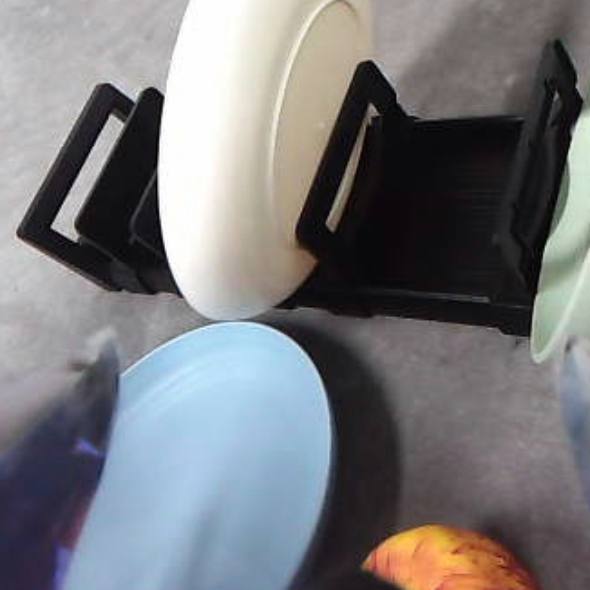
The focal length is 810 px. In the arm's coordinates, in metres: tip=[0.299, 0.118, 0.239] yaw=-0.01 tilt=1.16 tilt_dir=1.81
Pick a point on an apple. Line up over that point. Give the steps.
Apple: at (464, 587)
Spot straight below the gripper: below the image
Offset right in the image ≈ -0.044 m
Offset up in the image ≈ 0.014 m
Image right, in the arm's axes = (cos(yaw), sin(yaw)) = (cos(-0.01), sin(-0.01)) = (1.000, -0.010)
Image up, in the arm's axes = (-sin(yaw), cos(yaw)) = (0.010, 1.000)
Move = offset right × image right + offset up × image up = -0.044 × (1.000, -0.010) + 0.014 × (0.010, 1.000) = (-0.044, 0.014) m
New position = tip + move = (0.299, 0.118) + (-0.044, 0.014) = (0.255, 0.132) m
Length of the move = √((-0.044)² + 0.014²) = 0.046 m
Lined up already (within 0.02 m)? 0.046 ≥ 0.02, so no
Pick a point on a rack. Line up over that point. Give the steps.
Rack: at (446, 225)
Spot straight below the gripper: below the image
Offset right in the image ≈ -0.053 m
Offset up in the image ≈ 0.203 m
Image right, in the arm's axes = (cos(yaw), sin(yaw)) = (cos(-0.01), sin(-0.01)) = (1.000, -0.010)
Image up, in the arm's axes = (-sin(yaw), cos(yaw)) = (0.010, 1.000)
Move = offset right × image right + offset up × image up = -0.053 × (1.000, -0.010) + 0.203 × (0.010, 1.000) = (-0.051, 0.204) m
New position = tip + move = (0.299, 0.118) + (-0.051, 0.204) = (0.248, 0.322) m
Length of the move = √((-0.051)² + 0.204²) = 0.210 m
Lined up already (within 0.02 m)? 0.210 ≥ 0.02, so no
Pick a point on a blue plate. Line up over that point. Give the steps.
Blue plate: at (210, 478)
Spot straight below the gripper: below the image
Offset right in the image ≈ -0.202 m
Offset up in the image ≈ 0.104 m
Image right, in the arm's axes = (cos(yaw), sin(yaw)) = (cos(-0.01), sin(-0.01)) = (1.000, -0.010)
Image up, in the arm's axes = (-sin(yaw), cos(yaw)) = (0.010, 1.000)
Move = offset right × image right + offset up × image up = -0.202 × (1.000, -0.010) + 0.104 × (0.010, 1.000) = (-0.201, 0.106) m
New position = tip + move = (0.299, 0.118) + (-0.201, 0.106) = (0.098, 0.224) m
Length of the move = √((-0.201)² + 0.106²) = 0.227 m
Lined up already (within 0.02 m)? 0.227 ≥ 0.02, so no
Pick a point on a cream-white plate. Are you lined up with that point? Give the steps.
Cream-white plate: at (265, 104)
Spot straight below the gripper: below the image
Offset right in the image ≈ -0.072 m
Offset up in the image ≈ 0.168 m
Image right, in the arm's axes = (cos(yaw), sin(yaw)) = (cos(-0.01), sin(-0.01)) = (1.000, -0.010)
Image up, in the arm's axes = (-sin(yaw), cos(yaw)) = (0.010, 1.000)
Move = offset right × image right + offset up × image up = -0.072 × (1.000, -0.010) + 0.168 × (0.010, 1.000) = (-0.070, 0.169) m
New position = tip + move = (0.299, 0.118) + (-0.070, 0.169) = (0.229, 0.287) m
Length of the move = √((-0.070)² + 0.169²) = 0.183 m
Lined up (within 0.02 m)? 0.183 ≥ 0.02, so no
